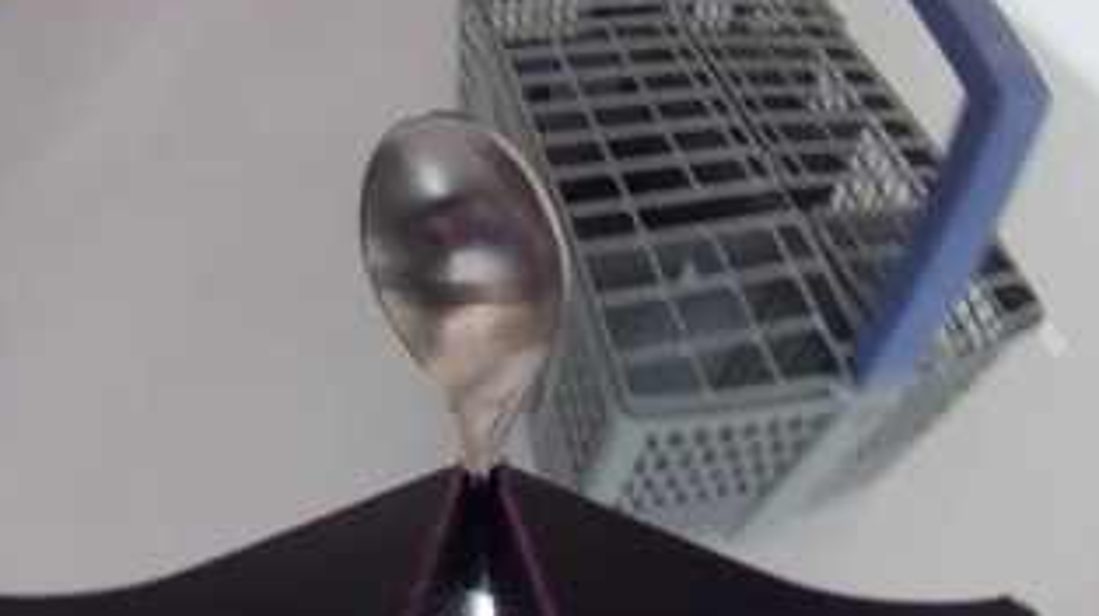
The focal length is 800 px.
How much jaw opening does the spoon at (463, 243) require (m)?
0.025m
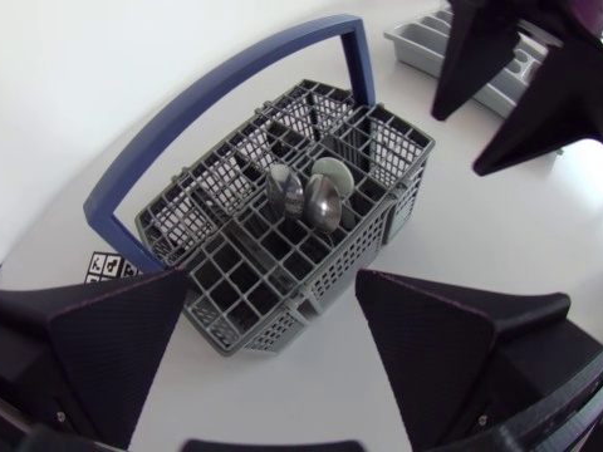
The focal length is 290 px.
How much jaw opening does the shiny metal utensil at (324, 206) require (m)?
0.021m
